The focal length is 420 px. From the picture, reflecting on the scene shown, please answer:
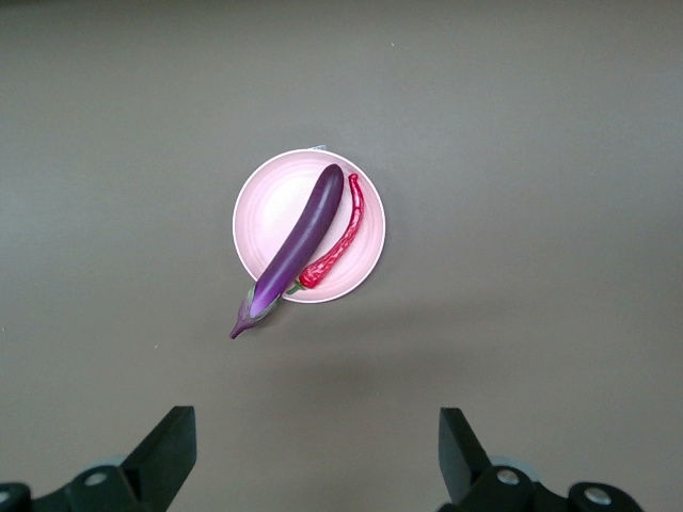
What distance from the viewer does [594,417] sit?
55.7cm

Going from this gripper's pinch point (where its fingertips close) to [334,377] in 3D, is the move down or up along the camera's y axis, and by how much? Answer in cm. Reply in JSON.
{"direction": "down", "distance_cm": 9.8}

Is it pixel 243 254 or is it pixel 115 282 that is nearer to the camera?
pixel 243 254

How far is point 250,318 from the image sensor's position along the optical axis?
1.711 ft

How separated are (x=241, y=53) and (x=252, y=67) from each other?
0.075 feet

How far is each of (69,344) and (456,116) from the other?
0.620 metres

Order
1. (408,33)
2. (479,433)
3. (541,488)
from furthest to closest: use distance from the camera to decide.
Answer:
1. (479,433)
2. (408,33)
3. (541,488)

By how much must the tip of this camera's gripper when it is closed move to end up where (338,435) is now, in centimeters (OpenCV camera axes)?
(0.2, 18.3, 41.2)

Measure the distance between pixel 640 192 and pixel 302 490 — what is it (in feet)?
2.003

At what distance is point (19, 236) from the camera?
57.6 cm

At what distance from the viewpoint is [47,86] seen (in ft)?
1.829

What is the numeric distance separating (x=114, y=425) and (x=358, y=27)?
64.6cm

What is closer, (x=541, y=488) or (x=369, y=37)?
(x=541, y=488)

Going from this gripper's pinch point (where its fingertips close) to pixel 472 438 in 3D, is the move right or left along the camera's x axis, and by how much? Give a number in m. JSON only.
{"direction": "right", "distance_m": 0.049}

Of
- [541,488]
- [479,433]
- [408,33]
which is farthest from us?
[479,433]

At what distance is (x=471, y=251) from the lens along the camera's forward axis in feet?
1.800

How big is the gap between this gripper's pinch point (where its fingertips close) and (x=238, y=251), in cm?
39.7

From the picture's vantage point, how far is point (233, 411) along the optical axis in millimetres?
581

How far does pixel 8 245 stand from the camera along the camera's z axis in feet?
1.896

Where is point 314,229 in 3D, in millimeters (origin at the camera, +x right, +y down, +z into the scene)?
(-38, -38, 513)

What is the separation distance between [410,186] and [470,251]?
0.117 meters

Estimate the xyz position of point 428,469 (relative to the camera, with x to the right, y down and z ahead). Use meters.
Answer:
(0.116, 0.292, 0.573)

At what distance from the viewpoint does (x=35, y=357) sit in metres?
0.589

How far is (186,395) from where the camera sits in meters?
0.583

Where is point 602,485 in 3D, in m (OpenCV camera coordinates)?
(0.061, 0.054, 0.097)

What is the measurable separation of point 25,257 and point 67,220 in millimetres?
84
